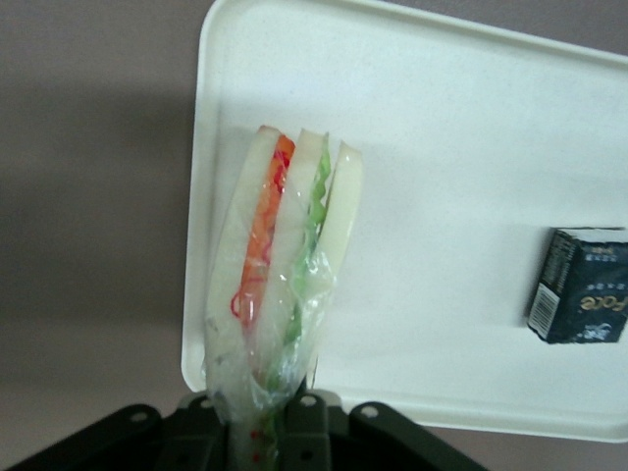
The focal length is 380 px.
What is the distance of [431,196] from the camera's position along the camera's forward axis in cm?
23.5

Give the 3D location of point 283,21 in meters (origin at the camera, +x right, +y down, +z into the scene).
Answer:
(-0.017, -0.114, 0.196)

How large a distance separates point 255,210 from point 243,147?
91 millimetres

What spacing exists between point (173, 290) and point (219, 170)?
0.09m

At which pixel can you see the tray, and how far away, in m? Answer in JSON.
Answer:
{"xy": [442, 147], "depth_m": 0.224}

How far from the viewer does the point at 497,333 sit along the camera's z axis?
0.905ft

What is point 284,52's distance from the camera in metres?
0.20

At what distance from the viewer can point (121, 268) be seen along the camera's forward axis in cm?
24.3

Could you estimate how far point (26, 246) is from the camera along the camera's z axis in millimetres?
234

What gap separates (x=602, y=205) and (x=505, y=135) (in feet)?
0.28

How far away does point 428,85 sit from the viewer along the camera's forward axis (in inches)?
8.31

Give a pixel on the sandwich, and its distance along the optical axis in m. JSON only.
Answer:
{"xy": [285, 245], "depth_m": 0.133}

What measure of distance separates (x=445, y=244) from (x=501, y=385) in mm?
134

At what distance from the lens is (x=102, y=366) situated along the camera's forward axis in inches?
10.63

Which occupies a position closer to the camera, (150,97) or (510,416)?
(150,97)

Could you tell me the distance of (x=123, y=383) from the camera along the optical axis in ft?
0.91

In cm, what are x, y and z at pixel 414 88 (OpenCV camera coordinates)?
(5.5, -8.4, 21.1)

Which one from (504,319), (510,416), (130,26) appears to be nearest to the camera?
(130,26)

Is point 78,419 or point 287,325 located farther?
point 78,419
